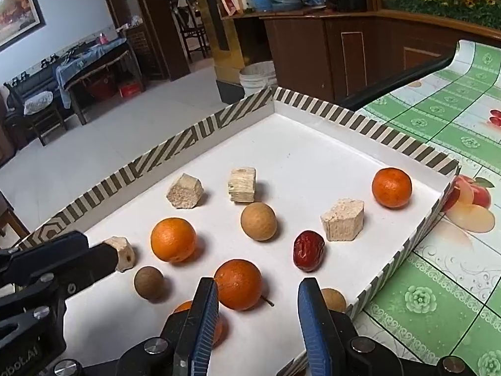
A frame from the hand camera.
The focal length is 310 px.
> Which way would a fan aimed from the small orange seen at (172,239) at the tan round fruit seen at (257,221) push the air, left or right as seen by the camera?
right
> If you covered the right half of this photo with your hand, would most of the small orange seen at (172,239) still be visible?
yes
